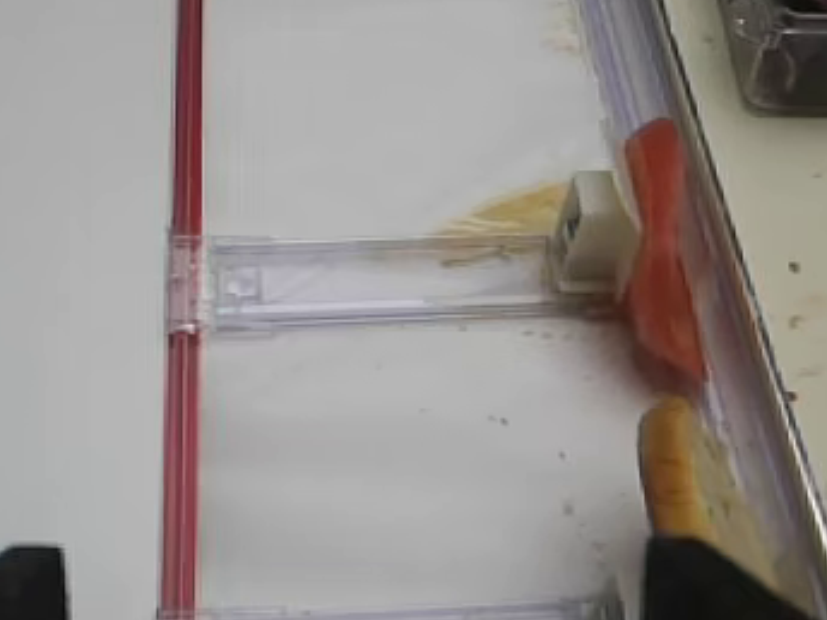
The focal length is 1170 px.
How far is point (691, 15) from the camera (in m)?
0.487
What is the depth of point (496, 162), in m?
0.442
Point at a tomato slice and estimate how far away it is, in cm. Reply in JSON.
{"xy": [659, 301], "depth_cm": 35.9}
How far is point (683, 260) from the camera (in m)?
0.382
